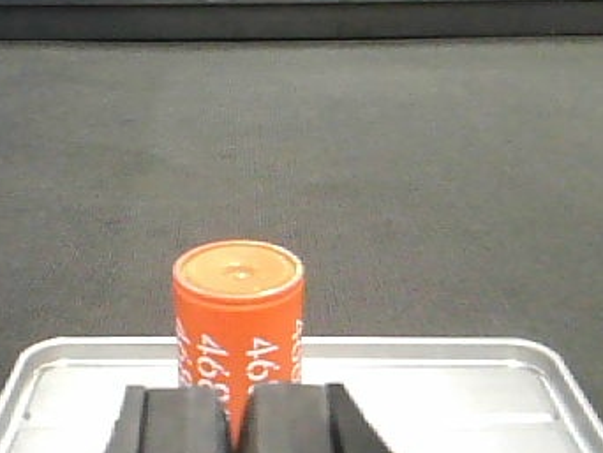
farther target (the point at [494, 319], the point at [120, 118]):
the point at [120, 118]
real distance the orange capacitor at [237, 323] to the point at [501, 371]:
157 mm
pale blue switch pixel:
no pale blue switch in this image
